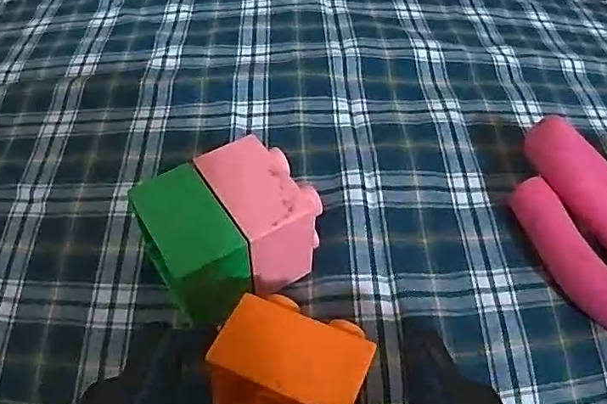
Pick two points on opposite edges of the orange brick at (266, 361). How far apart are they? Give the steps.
Actual span: about 3.2 cm
Edge pixels: (213, 339), (357, 401)
Span in the image = sqrt((357 - 213)^2 + (401 - 339)^2) = 157 px
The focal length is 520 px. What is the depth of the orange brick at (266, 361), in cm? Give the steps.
Distance from the camera = focal length * actual span / span in the image = 520 * 3.2 / 157 = 10.6 cm
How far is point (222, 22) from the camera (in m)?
0.23
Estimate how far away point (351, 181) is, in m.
0.17
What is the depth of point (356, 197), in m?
0.17
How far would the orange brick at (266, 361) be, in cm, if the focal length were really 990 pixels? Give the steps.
Distance from the camera = focal length * actual span / span in the image = 990 * 3.2 / 157 = 20.2 cm
